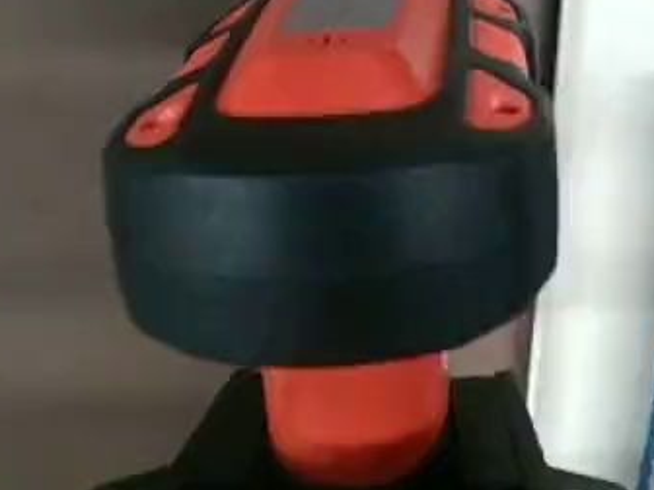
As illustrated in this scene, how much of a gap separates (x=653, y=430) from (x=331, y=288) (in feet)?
0.740

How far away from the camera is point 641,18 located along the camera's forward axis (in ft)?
0.713

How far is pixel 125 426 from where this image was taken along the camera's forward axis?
12.16 inches

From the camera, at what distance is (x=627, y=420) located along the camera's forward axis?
0.886 feet

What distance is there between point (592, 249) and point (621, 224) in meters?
0.013

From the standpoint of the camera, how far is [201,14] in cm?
24.3

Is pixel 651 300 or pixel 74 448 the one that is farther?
pixel 74 448

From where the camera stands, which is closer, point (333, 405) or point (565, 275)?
point (333, 405)

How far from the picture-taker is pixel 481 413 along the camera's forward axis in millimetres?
127

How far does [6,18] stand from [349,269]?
0.712 ft

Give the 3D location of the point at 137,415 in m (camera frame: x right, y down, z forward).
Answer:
(-0.071, 0.064, 0.306)

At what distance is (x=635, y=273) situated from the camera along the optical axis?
0.249 m

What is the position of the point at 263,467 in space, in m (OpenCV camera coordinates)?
(-0.009, 0.033, 0.120)

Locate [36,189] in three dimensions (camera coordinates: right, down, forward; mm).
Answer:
(-101, -20, 277)

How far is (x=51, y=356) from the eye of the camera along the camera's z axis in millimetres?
302

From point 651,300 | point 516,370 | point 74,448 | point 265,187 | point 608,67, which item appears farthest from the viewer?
point 74,448

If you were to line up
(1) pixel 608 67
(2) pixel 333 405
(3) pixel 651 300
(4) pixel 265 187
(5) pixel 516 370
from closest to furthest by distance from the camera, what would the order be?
(4) pixel 265 187
(2) pixel 333 405
(1) pixel 608 67
(3) pixel 651 300
(5) pixel 516 370

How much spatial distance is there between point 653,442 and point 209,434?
199 millimetres

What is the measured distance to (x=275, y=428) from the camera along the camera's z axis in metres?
0.119

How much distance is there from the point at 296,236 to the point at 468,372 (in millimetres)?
207

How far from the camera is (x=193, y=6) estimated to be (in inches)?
9.52

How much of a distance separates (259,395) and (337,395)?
1.22 inches

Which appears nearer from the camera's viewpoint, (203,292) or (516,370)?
(203,292)
